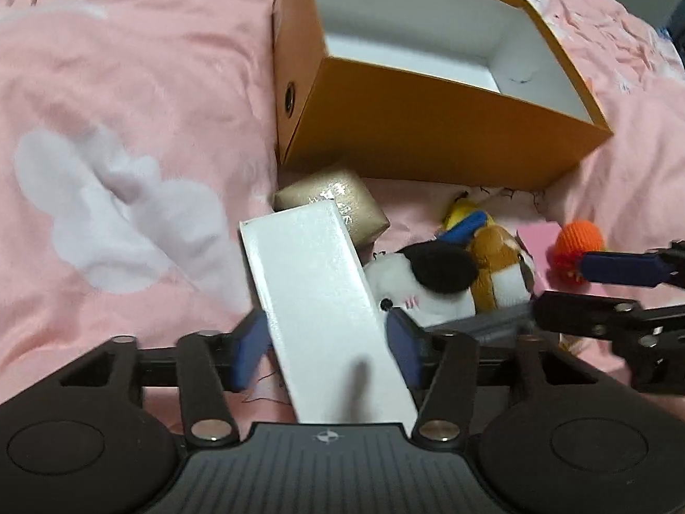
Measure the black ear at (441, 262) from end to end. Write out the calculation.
Real size ≈ 3.7 cm
Edges: (428, 241), (459, 292)
Size in pixels = √((459 - 428)² + (292 - 241)²) = 60 px
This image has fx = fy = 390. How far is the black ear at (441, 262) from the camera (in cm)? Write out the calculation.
Depth = focal length × real size / size in pixels = 390 × 3.7 / 60 = 24.1 cm
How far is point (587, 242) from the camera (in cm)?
25.2
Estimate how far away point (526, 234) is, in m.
0.296
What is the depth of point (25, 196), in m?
0.141
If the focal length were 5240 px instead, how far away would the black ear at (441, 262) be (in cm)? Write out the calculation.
Depth = focal length × real size / size in pixels = 5240 × 3.7 / 60 = 323.1 cm
